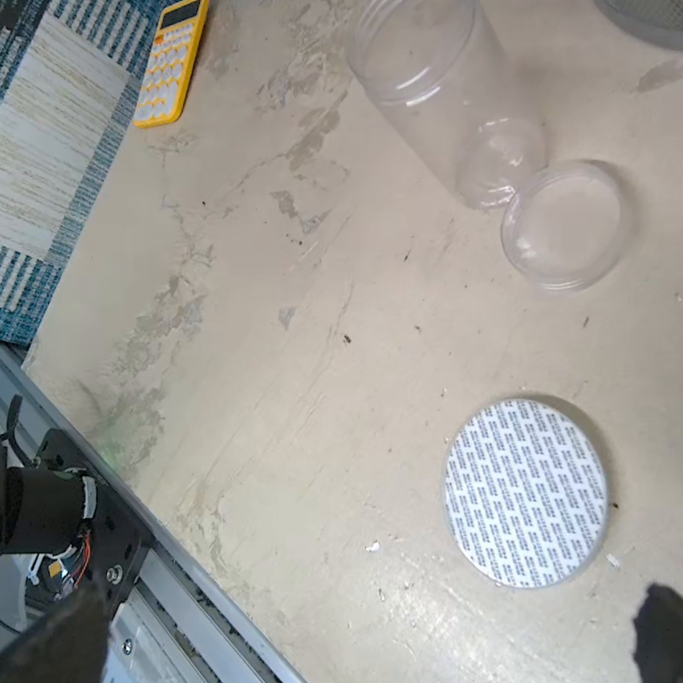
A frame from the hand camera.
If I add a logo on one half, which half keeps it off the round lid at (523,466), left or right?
left

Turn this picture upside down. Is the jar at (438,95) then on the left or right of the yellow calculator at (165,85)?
left

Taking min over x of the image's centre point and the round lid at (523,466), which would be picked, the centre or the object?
the centre

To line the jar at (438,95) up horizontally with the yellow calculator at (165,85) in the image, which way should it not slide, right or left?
right

